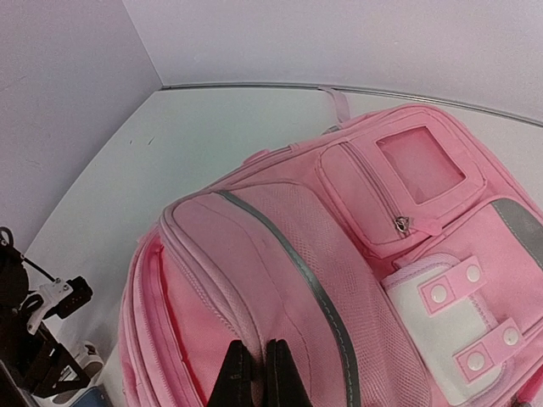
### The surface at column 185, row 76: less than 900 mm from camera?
Yes.

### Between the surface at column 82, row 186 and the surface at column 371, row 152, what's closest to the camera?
surface at column 371, row 152

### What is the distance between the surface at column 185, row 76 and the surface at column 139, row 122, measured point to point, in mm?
187

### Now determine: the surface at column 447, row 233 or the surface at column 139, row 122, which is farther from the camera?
surface at column 139, row 122

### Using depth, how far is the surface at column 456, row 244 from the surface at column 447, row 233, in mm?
13

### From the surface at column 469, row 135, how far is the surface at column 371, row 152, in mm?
127

